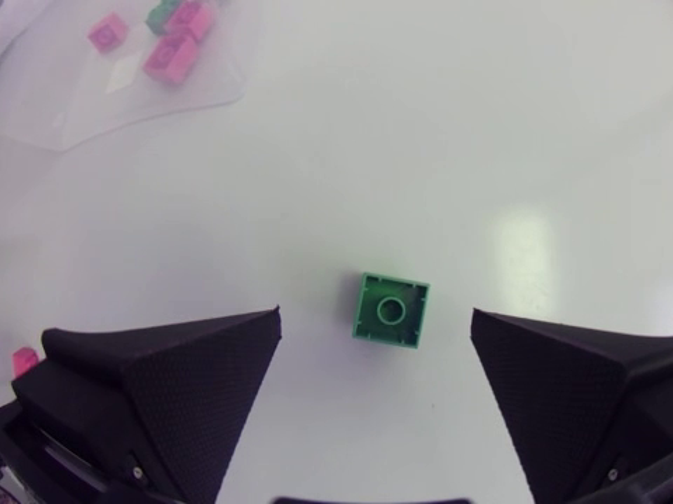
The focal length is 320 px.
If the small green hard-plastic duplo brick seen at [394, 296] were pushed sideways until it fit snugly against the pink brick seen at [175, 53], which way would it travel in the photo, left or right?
left

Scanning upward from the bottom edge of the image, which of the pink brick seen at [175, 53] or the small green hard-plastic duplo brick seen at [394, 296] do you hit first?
the small green hard-plastic duplo brick

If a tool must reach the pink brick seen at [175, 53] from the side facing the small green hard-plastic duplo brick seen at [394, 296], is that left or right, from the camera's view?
right

